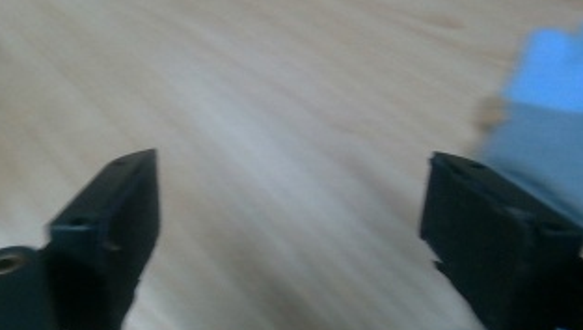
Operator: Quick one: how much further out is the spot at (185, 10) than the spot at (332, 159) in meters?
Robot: roughly 0.043 m
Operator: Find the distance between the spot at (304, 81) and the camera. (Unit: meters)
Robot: roughly 0.205 m
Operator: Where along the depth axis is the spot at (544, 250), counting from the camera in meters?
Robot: roughly 0.070 m
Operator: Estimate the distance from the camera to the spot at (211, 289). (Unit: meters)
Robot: roughly 0.154 m
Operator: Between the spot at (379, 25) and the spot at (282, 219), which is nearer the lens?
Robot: the spot at (282, 219)
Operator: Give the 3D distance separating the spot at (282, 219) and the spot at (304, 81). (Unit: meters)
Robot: roughly 0.074 m
